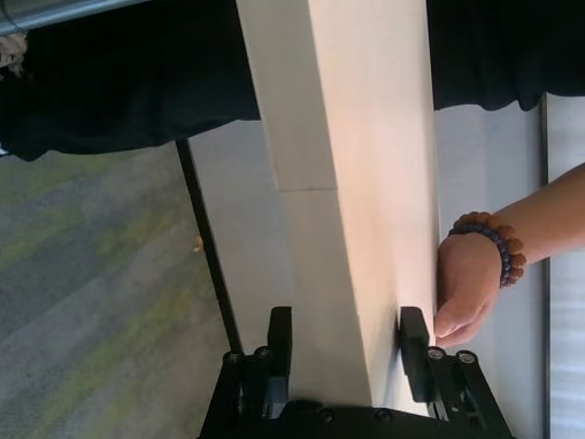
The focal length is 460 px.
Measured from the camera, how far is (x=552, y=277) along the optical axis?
114.8 cm

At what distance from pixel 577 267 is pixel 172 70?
1.074 m

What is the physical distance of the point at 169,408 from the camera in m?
1.275

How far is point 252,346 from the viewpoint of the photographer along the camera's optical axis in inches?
62.95

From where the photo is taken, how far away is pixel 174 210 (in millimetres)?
1326

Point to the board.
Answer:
(340,128)

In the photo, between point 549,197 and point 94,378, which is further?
point 94,378

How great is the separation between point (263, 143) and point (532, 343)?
3.112 ft

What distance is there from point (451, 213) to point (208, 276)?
77.4 cm

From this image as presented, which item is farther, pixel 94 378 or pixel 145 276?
pixel 145 276

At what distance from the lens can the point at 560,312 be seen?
1.174 metres

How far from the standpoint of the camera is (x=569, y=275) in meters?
1.129

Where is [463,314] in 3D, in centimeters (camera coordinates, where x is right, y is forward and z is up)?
(13.3, 34.9, -7.4)

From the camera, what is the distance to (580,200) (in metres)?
0.421

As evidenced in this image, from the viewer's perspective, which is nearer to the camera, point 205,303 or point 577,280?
point 577,280

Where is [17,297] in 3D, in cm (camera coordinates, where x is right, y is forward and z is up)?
(-51.3, 87.6, -14.4)

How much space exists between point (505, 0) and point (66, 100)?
59.4 centimetres

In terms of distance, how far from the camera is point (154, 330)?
123.0 centimetres
